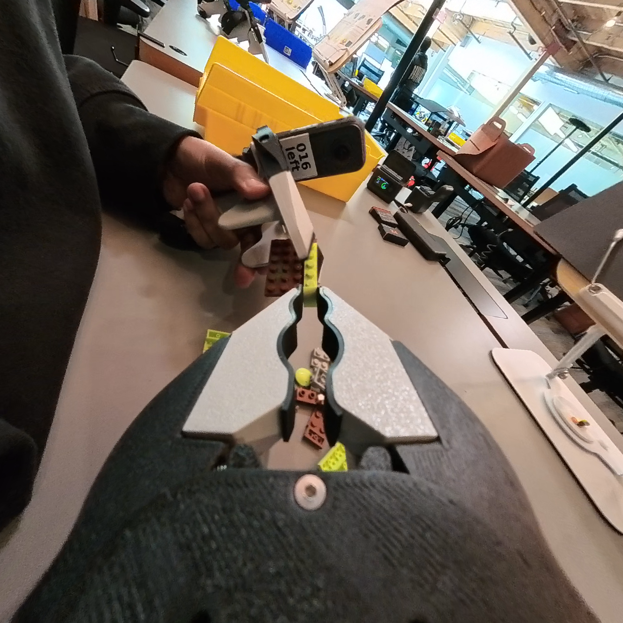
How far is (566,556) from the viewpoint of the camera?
0.732 feet

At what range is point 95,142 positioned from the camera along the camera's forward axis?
20.6 cm

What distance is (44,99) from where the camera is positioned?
0.144m

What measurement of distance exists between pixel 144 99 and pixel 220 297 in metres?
0.390

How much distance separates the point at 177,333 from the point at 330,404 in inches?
6.25

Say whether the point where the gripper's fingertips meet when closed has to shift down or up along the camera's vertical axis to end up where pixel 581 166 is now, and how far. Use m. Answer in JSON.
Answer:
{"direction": "up", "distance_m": 2.490}

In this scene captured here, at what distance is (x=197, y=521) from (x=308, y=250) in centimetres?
13.1

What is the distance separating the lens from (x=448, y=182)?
2.072 m

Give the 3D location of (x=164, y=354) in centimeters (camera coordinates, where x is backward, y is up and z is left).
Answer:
(-17.8, -3.0, 10.0)

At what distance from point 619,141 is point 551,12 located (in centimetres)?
259.4

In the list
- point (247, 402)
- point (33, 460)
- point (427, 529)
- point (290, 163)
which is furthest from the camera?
point (290, 163)

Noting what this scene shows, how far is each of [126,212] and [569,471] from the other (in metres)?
0.545

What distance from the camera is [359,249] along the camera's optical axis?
0.413 m

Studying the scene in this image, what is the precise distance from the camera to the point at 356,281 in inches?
13.78

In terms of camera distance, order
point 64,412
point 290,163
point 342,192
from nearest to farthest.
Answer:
point 64,412 → point 290,163 → point 342,192

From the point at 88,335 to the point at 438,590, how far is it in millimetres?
204

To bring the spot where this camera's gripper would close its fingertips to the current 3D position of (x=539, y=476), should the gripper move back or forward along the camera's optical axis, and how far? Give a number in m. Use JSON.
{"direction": "forward", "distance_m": 0.119}

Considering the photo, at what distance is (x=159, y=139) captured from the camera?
0.207m

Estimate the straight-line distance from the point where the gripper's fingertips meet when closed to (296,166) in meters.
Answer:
0.170

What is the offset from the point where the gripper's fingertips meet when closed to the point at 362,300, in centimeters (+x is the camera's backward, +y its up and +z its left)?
(-17.4, -0.1, -6.3)

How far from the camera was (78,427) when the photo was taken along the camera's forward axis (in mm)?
136

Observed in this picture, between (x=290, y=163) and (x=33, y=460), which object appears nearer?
(x=33, y=460)

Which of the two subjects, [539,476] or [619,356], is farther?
[619,356]

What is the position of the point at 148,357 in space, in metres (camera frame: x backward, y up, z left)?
(-0.172, -0.030, 0.107)

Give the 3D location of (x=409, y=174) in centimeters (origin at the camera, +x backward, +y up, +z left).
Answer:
(-62.6, 32.8, -23.4)

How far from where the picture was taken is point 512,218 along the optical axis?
5.024ft

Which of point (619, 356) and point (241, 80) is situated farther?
point (619, 356)
